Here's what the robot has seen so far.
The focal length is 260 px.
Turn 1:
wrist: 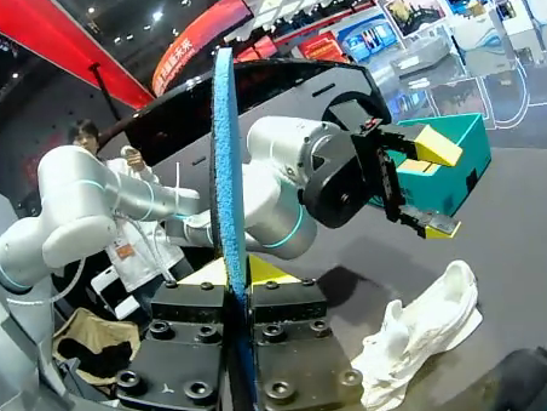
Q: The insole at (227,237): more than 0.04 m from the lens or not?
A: yes
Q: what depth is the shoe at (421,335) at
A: 0.24 m
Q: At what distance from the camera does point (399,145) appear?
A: 0.21 m
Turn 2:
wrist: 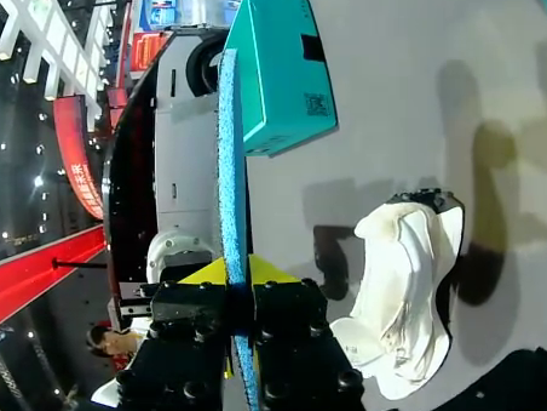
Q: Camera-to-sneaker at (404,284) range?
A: 0.22 m
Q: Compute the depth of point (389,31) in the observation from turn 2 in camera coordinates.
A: 0.27 m
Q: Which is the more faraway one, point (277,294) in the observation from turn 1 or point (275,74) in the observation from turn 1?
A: point (275,74) in the observation from turn 1
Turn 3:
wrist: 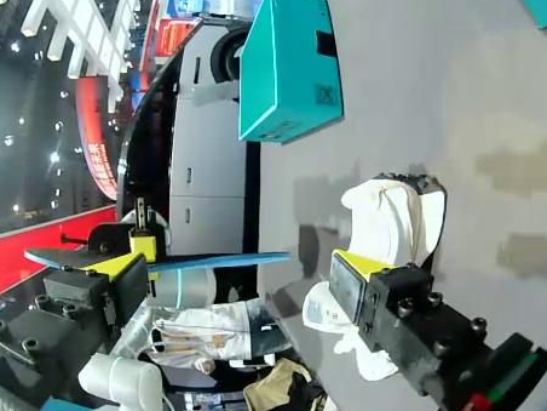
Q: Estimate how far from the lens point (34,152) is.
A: 3.77 m
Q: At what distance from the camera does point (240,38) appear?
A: 2.53 m
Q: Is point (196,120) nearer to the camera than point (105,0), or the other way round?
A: point (196,120)
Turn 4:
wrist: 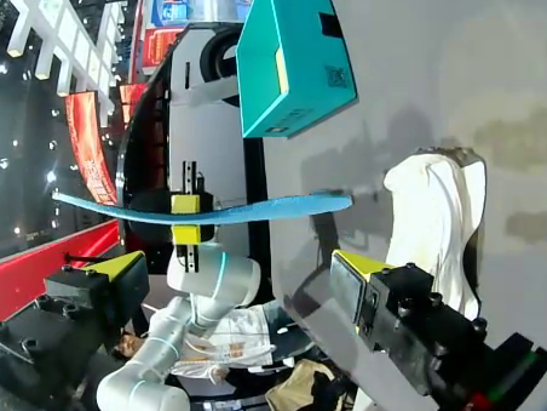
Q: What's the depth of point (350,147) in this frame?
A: 0.48 m
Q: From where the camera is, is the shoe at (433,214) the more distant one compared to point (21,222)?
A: no
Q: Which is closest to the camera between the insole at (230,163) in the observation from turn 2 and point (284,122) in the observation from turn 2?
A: the insole at (230,163) in the observation from turn 2
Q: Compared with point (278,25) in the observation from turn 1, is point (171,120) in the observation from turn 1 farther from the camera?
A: no
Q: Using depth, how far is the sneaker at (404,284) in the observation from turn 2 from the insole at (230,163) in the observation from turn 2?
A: 0.21 m
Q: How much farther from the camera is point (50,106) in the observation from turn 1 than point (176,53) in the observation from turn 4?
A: 1.80 m
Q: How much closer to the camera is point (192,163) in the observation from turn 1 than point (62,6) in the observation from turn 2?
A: 0.87 m
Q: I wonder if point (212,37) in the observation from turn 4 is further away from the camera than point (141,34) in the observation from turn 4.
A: no
